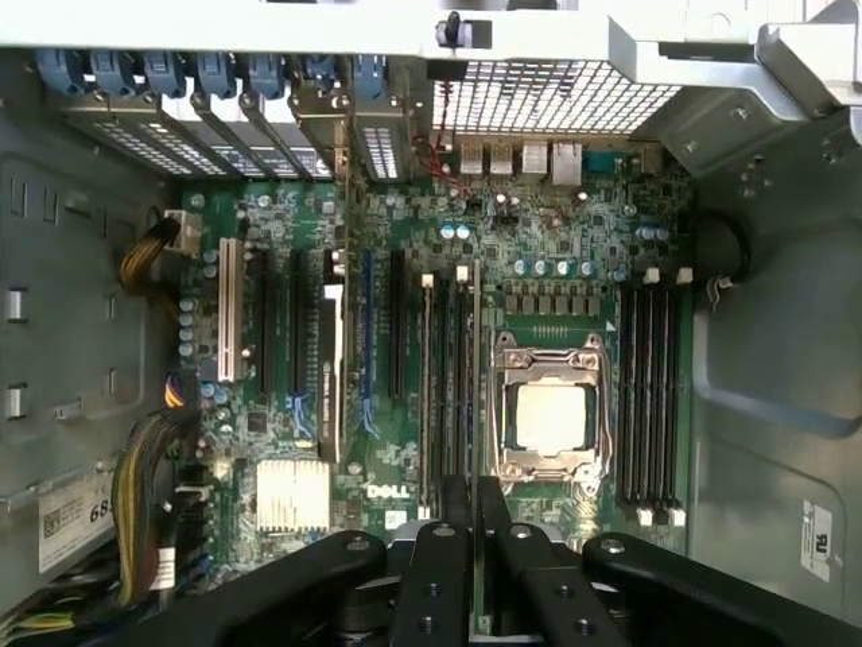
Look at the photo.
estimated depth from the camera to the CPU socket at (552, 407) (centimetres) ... 32.7
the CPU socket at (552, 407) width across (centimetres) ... 7.1
